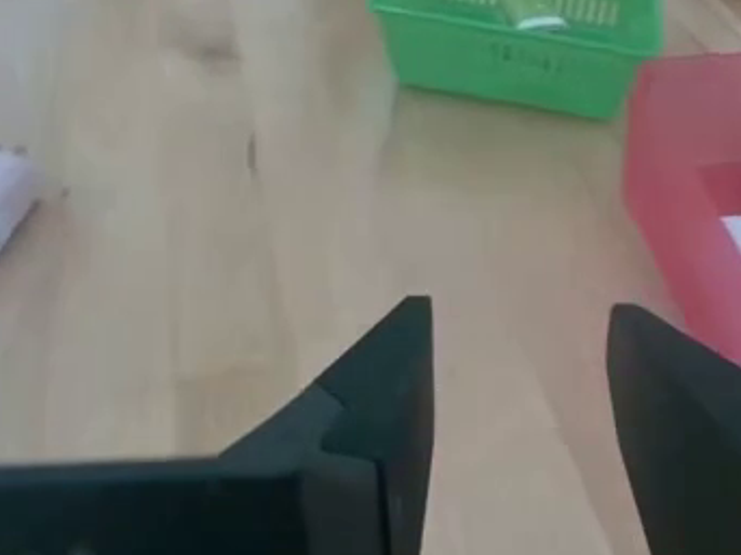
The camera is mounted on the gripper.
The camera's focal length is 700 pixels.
end-effector offset to the green basket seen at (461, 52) - Left: 0.7 inches / up: 0.5 inches / forward: 11.2 inches
